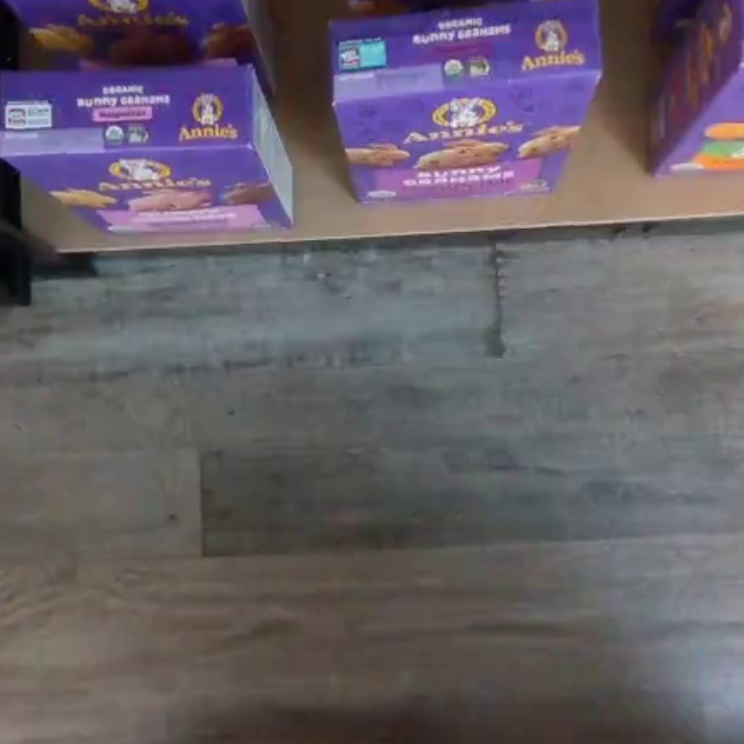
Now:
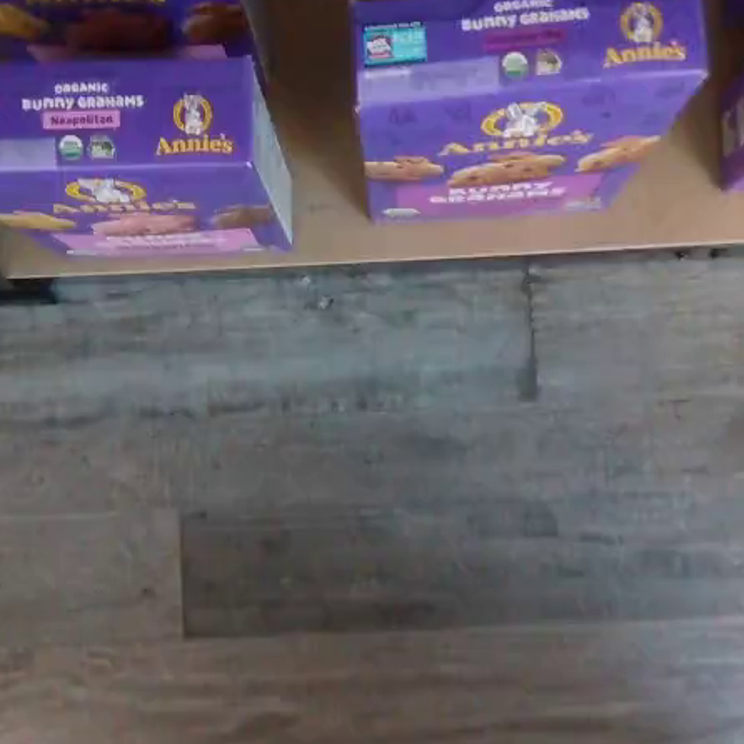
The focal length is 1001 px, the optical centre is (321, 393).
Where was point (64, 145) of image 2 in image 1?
[109, 133]
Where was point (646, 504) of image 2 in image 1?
[593, 443]
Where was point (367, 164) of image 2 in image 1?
[348, 151]
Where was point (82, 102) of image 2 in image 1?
[123, 100]
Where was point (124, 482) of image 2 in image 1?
[153, 426]
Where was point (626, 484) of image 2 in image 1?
[576, 426]
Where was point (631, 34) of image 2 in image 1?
[543, 44]
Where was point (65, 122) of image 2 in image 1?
[110, 116]
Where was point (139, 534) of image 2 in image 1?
[165, 470]
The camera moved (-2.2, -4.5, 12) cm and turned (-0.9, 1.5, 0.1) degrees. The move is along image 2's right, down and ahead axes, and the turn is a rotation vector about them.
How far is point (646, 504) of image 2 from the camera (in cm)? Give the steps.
Match in image 1: (593, 443)
Lens distortion: small
Without the rotation = (593, 443) rotated by (0.9, -1.5, -0.1) degrees = (565, 427)
Shift in x = 565 - 646 = -81 px
Pixels from centre = 565 - 321 = 244 px
Depth = (focal length · move right - pixels from centre · move ahead) / shift = (1001 · (-2.2) - 244 · 12) / (-81) = (-2202.2 - 2928) / (-81) = -5130.2 / (-81) = 63.3 cm
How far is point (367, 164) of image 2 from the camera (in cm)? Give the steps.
Match in image 1: (348, 151)
Lens distortion: small
Without the rotation = (348, 151) rotated by (0.9, -1.5, -0.1) degrees = (321, 134)
Shift in x = 321 - 367 = -46 px
Pixels from centre = 321 - 321 = 0 px
Depth = (focal length · move right - pixels from centre · move ahead) / shift = (1001 · (-2.2) - 0 · 12) / (-46) = (-2202.2 - 0) / (-46) = -2202.2 / (-46) = 47.9 cm
